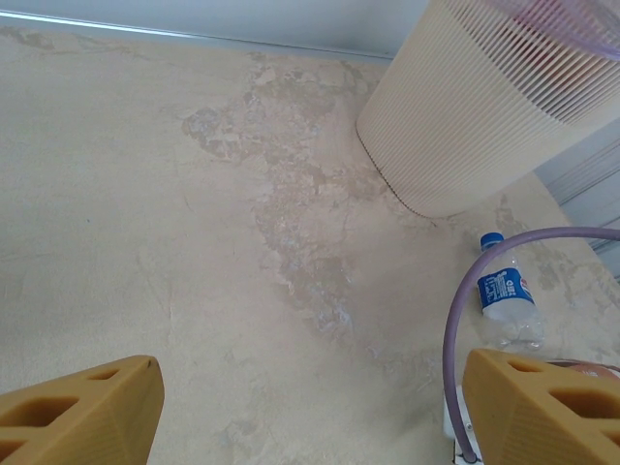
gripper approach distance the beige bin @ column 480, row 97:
0.333 m
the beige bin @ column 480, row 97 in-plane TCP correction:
Right 0.174 m; up 0.026 m
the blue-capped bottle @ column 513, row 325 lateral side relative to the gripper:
Right
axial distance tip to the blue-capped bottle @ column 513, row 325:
0.263 m
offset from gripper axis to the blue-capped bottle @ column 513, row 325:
Right 0.230 m; down 0.208 m
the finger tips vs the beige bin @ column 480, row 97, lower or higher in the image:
Lower
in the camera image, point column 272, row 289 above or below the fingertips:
Above
